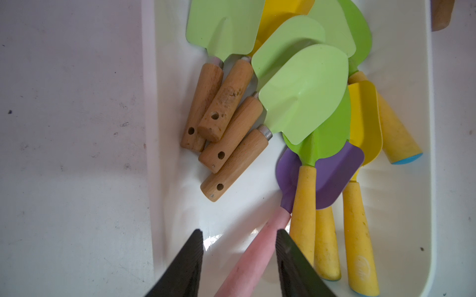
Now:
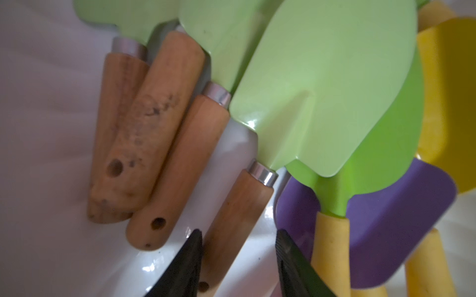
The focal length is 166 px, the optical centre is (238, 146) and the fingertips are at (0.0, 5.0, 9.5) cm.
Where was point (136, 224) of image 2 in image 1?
[209, 153]
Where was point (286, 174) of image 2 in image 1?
[285, 145]
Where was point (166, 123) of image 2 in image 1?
[236, 101]
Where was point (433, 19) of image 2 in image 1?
[358, 79]
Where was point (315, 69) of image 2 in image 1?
[301, 87]
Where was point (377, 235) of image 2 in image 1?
[330, 181]
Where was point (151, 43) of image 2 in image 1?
[226, 62]
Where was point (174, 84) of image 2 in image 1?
[241, 84]
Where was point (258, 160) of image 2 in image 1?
[264, 125]
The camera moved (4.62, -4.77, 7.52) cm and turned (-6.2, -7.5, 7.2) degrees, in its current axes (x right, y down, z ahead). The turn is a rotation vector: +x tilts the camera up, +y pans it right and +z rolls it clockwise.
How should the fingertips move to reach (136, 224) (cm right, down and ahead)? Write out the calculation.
In image 1: (209, 153)
Lens distortion: small
Without the rotation = (209, 153) rotated by (6.2, 7.5, -7.2) degrees = (231, 137)
Shift in x = 231 - 136 = 95 px
Pixels from centre = 231 - 238 = -7 px
Depth = (focal length * move right - pixels from centre * move ahead) / shift = (166 * 4.62 - (-7) * 7.52) / 95 = (766.92 - (-52.64)) / 95 = 819.56 / 95 = 8.6 cm
Right of the camera ~ -5.3 cm
Down from the camera ~ 3.8 cm
Offset = (right, down, depth) - fingertips = (-5.3, 3.8, 8.6) - (0.0, 5.0, 9.5) = (-5.3, -1.2, -0.9) cm
Between the fingers? no
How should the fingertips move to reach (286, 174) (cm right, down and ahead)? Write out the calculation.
In image 1: (285, 145)
Lens distortion: small
Without the rotation = (285, 145) rotated by (6.2, 7.5, -7.2) degrees = (308, 119)
Shift in y = 119 - 174 = -55 px
Pixels from centre = 119 - 146 = -27 px
Depth = (focal length * move down - pixels from centre * move ahead) / shift = (166 * (-4.77) - (-27) * 7.52) / (-55) = (-791.82 - (-203.04)) / (-55) = -588.78 / (-55) = 10.7 cm
Right of the camera = (x - centre x) * depth / focal length = (286 - 238) * 10.7 / 166 = 3.1 cm
Down from the camera = (y - centre y) * depth / focal length = (174 - 146) * 10.7 / 166 = 1.8 cm
Offset = (right, down, depth) - fingertips = (3.1, 1.8, 10.7) - (0.0, 5.0, 9.5) = (3.1, -3.2, 1.2) cm
Between the fingers? no
